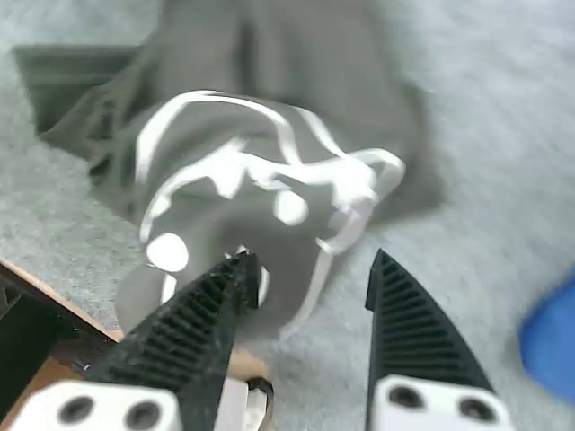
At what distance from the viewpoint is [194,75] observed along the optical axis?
0.19m

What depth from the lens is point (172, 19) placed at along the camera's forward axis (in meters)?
0.18

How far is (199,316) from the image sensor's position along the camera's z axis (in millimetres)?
102

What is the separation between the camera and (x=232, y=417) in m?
0.26

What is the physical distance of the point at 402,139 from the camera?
0.20 meters

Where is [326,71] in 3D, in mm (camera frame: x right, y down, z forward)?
(20, -63, 186)

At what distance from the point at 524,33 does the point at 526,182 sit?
0.238 ft

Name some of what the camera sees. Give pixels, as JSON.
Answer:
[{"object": "olive shirt", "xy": [269, 108]}]

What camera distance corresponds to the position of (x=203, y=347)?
0.09m

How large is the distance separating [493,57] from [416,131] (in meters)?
0.04

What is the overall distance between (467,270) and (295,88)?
0.464 feet

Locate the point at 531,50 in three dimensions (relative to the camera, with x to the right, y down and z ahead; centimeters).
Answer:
(10.9, -7.0, 18.0)

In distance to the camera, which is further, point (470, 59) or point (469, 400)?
point (470, 59)

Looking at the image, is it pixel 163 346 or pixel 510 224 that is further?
pixel 510 224

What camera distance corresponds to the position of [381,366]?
0.09 metres

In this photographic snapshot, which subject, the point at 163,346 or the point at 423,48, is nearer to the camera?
the point at 163,346

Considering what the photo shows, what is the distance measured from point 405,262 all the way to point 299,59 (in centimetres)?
12.5

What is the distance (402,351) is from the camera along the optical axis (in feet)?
0.29
